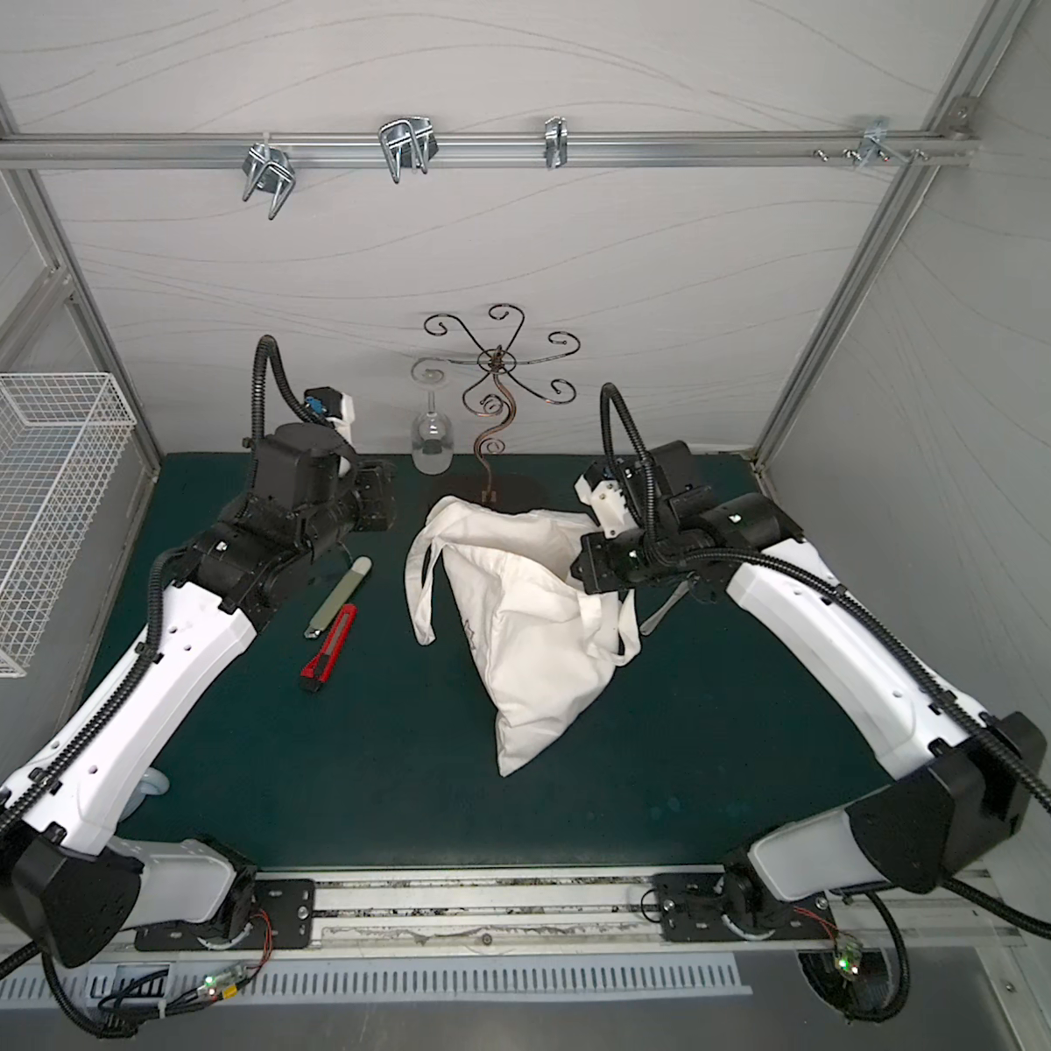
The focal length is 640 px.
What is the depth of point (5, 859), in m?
0.434
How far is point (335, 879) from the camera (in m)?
0.785
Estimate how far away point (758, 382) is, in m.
1.162
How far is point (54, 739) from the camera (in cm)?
42.2
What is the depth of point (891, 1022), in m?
0.688
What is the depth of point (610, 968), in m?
0.720
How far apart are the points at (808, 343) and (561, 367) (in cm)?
48.3
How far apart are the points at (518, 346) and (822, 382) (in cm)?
57.5
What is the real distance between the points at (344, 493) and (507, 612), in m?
0.298
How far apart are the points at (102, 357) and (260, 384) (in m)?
0.704
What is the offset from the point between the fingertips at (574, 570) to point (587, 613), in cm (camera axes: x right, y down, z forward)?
-0.2, 4.2, -7.6
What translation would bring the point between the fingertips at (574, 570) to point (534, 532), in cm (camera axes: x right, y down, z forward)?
-3.8, -4.6, 7.1
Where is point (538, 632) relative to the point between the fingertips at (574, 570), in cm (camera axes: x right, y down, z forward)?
-3.8, 8.6, 4.5
